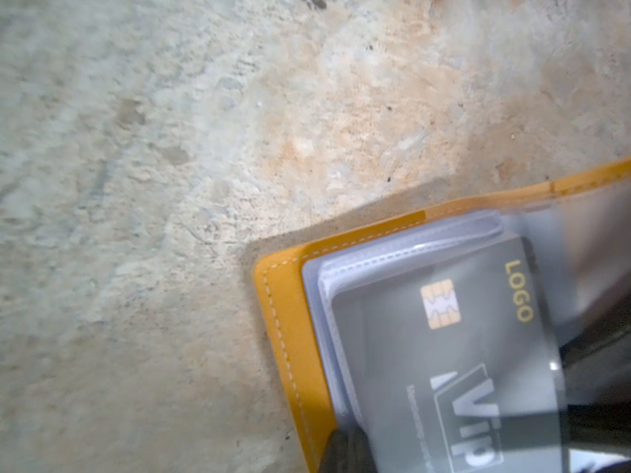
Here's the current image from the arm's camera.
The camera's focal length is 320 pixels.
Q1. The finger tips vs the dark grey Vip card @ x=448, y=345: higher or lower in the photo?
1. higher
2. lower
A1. 2

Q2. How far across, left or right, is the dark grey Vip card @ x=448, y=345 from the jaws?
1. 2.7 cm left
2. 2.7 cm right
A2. 2

